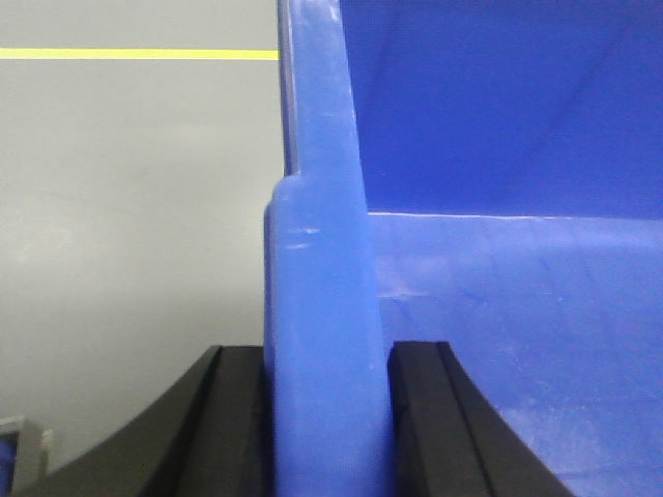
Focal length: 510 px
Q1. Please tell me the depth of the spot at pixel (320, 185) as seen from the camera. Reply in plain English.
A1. 10.7 cm from the camera.

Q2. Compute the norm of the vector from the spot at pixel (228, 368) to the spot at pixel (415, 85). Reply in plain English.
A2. Around 18.8 cm, point to point.

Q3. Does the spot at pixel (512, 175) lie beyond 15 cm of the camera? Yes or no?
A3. yes

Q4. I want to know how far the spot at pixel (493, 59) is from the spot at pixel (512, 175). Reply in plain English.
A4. roughly 8.4 cm

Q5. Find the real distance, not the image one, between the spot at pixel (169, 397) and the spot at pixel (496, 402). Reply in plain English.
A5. That's roughly 24.2 cm.

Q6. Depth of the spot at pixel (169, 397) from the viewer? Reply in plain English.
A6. It's roughly 8.9 cm from the lens.

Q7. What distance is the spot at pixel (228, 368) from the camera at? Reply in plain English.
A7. Maybe 9.8 cm.

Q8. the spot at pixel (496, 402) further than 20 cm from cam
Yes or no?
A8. yes

